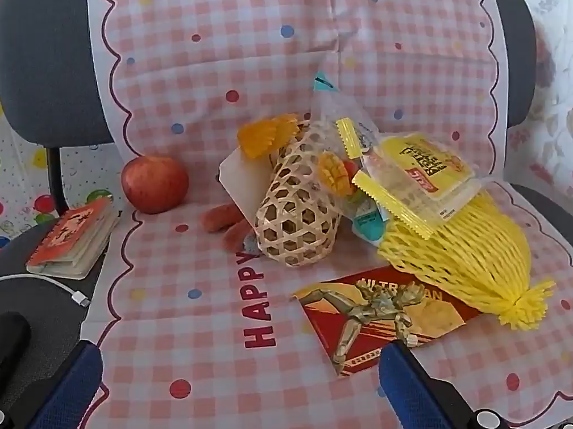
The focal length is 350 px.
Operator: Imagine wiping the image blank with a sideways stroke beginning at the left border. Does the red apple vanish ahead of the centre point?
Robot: yes
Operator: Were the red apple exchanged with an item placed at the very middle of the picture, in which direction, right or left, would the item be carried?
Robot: left
